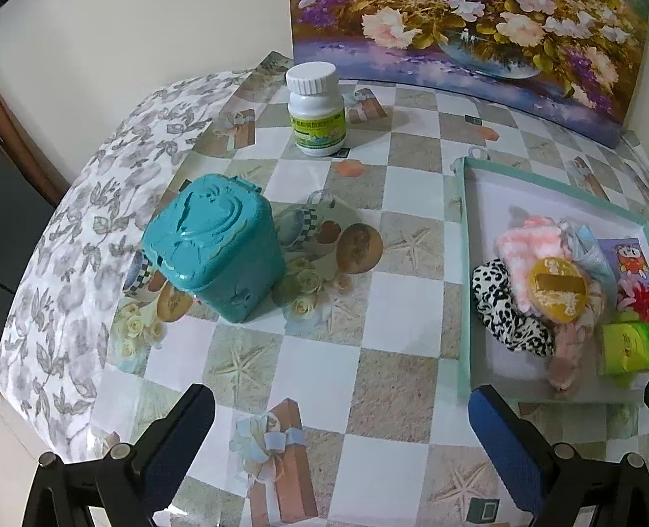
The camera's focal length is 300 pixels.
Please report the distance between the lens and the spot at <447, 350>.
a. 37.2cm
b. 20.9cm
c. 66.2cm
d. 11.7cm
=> b.
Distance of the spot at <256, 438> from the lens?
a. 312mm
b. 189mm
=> b.
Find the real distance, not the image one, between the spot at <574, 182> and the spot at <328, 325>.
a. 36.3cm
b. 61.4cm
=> a.
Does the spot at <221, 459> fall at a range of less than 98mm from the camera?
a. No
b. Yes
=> a.
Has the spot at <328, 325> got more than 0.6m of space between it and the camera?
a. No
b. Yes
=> a.
